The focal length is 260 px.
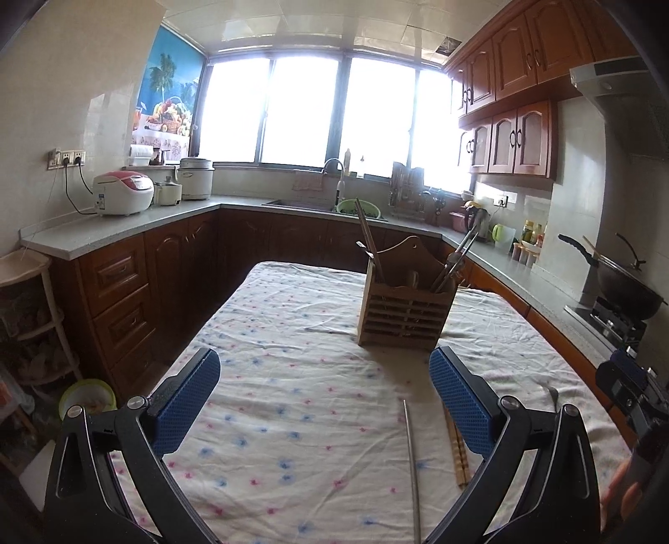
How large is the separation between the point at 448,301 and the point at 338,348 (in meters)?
0.197

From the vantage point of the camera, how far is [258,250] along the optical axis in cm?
162.1

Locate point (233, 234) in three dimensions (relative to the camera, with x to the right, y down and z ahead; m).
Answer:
(-0.569, -0.256, 1.594)

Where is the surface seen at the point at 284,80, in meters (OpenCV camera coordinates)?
(-0.345, -1.772, 1.858)

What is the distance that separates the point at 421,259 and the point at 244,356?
33.1cm

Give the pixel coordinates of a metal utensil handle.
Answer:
(553,398)

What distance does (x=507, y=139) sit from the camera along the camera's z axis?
42.34 inches

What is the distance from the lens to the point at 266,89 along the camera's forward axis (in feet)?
6.142

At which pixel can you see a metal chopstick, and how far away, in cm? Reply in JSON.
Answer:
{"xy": [413, 469], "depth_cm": 20.4}

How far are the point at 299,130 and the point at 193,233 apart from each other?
4.521ft

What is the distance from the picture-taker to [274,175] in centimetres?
199.6

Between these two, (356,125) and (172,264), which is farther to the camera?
(356,125)

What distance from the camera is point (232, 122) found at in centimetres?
201.1

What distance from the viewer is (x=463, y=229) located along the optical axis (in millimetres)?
1654

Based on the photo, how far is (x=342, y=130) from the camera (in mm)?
1984

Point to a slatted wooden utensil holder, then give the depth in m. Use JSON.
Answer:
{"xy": [404, 312], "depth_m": 0.398}

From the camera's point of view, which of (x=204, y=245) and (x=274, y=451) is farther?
(x=204, y=245)

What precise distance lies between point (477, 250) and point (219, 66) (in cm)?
272.7

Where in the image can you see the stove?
(610, 325)

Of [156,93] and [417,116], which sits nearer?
[156,93]

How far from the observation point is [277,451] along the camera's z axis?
218 millimetres
